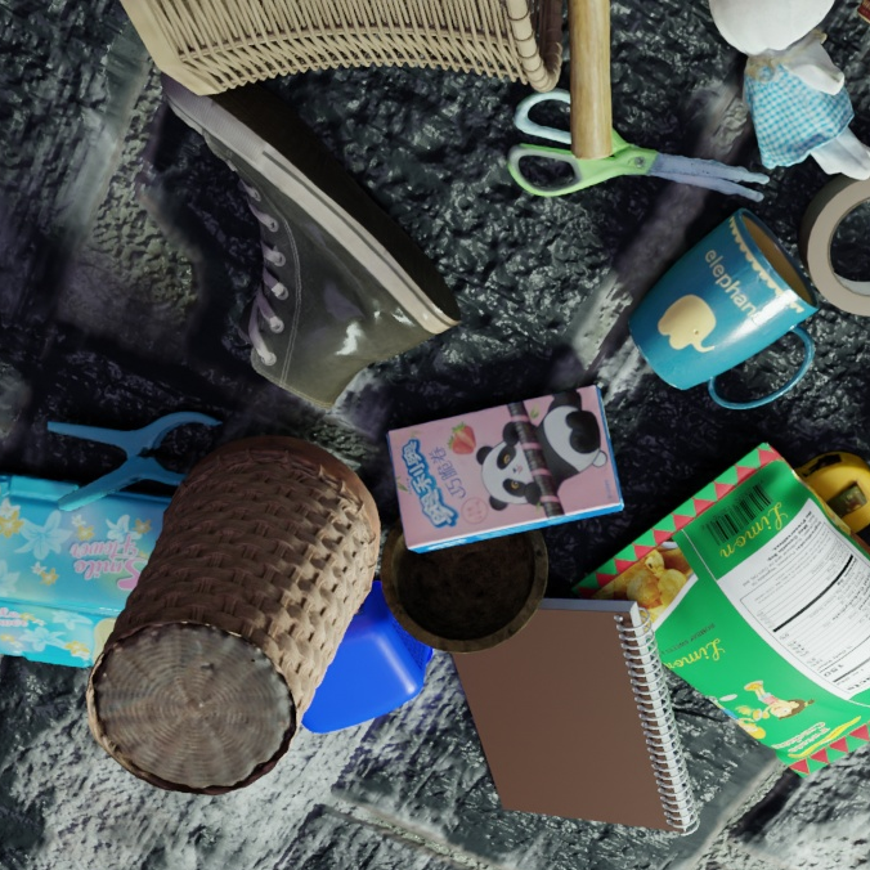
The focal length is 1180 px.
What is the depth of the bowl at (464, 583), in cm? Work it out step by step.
Opposite edges: (380, 581), (547, 581)
Real size: about 12.2 cm
Apparent size = 547 - 380 = 167 px
Depth = focal length * real size / apparent size = 1180 * 12.2 / 167 = 86.2 cm
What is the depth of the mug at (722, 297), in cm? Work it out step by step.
Opposite edges: (659, 378), (794, 263)
Real size: about 11.6 cm
Apparent size = sqrt((794 - 659)^2 + (378 - 263)^2) = 177 px
Depth = focal length * real size / apparent size = 1180 * 11.6 / 177 = 77.3 cm
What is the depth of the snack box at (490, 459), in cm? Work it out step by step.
Opposite edges: (396, 494), (612, 447)
Real size: about 15.5 cm
Apparent size = sqrt((612 - 396)^2 + (494 - 447)^2) = 221 px
Depth = focal length * real size / apparent size = 1180 * 15.5 / 221 = 82.8 cm
